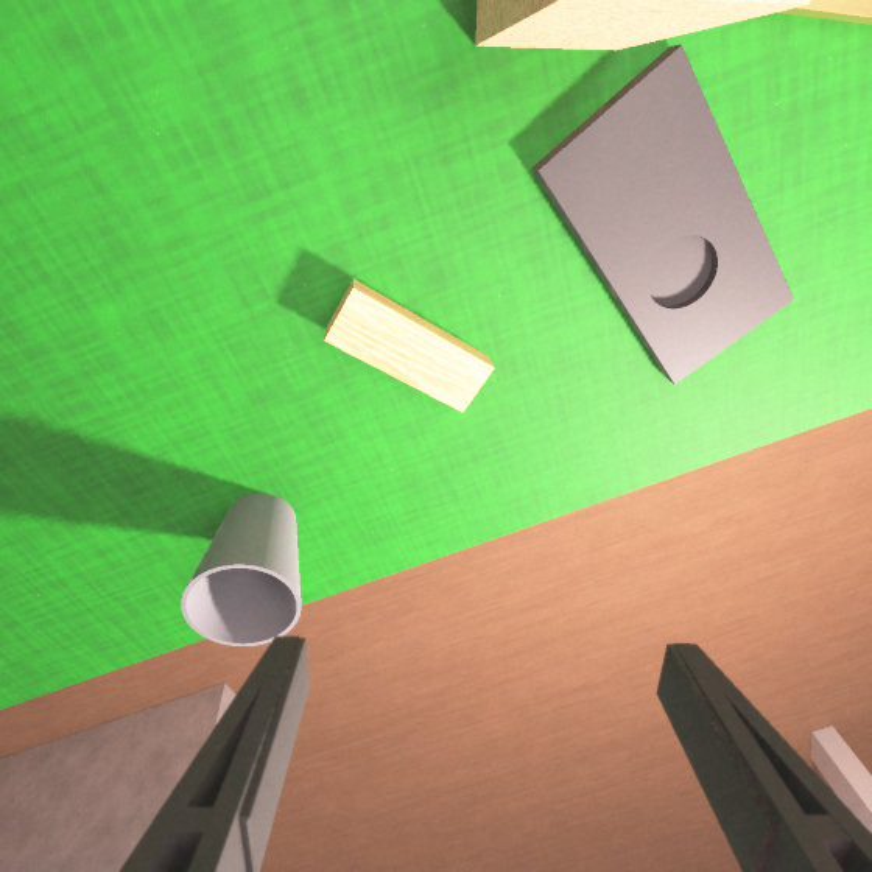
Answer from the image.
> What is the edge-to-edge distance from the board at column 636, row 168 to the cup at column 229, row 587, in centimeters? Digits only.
28.0
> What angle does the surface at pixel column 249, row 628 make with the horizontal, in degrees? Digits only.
83
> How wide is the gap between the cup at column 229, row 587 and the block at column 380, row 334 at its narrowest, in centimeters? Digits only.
13.6
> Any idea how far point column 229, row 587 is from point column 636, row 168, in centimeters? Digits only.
38.9
